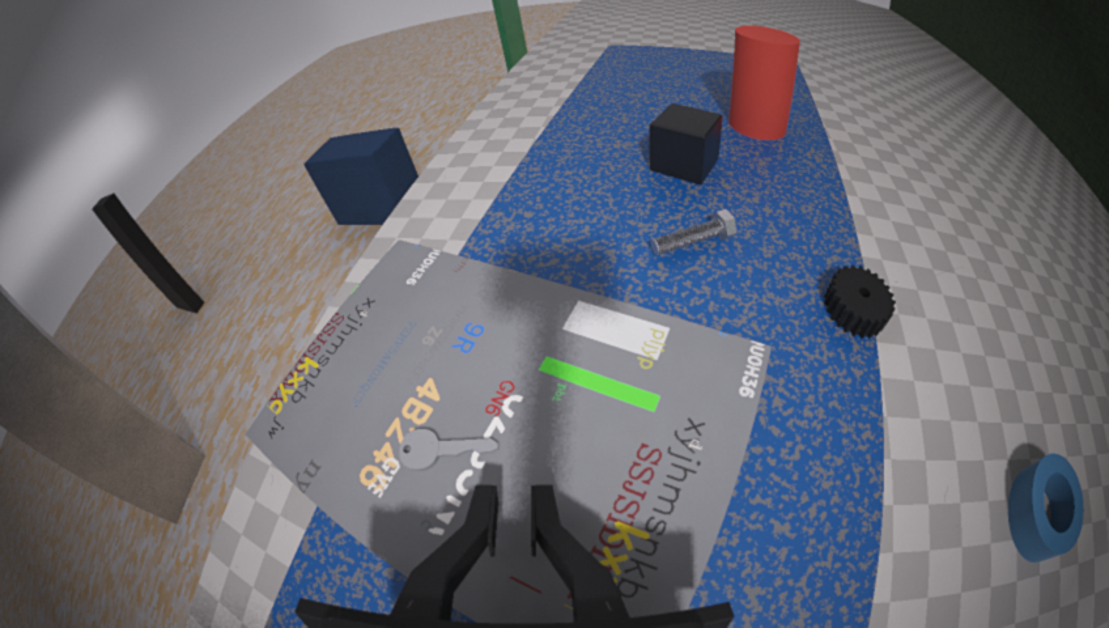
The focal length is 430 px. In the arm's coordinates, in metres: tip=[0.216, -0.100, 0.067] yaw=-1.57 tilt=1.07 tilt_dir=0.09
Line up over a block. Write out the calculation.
Block: pixel (685, 143)
Spot straight below the gripper: (521, 501)
Offset right in the image ≈ 0.109 m
Offset up in the image ≈ 0.202 m
Image right, in the arm's axes = (cos(yaw), sin(yaw)) = (cos(-1.57), sin(-1.57)) = (0.001, -1.000)
Image up, in the arm's axes = (-sin(yaw), cos(yaw)) = (1.000, 0.001)
Move = offset right × image right + offset up × image up = 0.109 × (0.001, -1.000) + 0.202 × (1.000, 0.001) = (0.202, -0.109) m
New position = tip + move = (0.216, -0.100) + (0.202, -0.109) = (0.418, -0.209) m
Length of the move = √(0.202² + (-0.109)²) = 0.230 m
Already lined up (within 0.02 m)? 0.230 ≥ 0.02, so no
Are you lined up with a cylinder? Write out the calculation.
Cylinder: pixel (763, 81)
Spot straight below the gripper: (521, 501)
Offset right in the image ≈ 0.188 m
Offset up in the image ≈ 0.257 m
Image right, in the arm's axes = (cos(yaw), sin(yaw)) = (cos(-1.57), sin(-1.57)) = (0.001, -1.000)
Image up, in the arm's axes = (-sin(yaw), cos(yaw)) = (1.000, 0.001)
Move = offset right × image right + offset up × image up = 0.188 × (0.001, -1.000) + 0.257 × (1.000, 0.001) = (0.257, -0.188) m
New position = tip + move = (0.216, -0.100) + (0.257, -0.188) = (0.473, -0.288) m
Length of the move = √(0.257² + (-0.188)²) = 0.318 m
Lined up (within 0.02 m)? 0.318 ≥ 0.02, so no
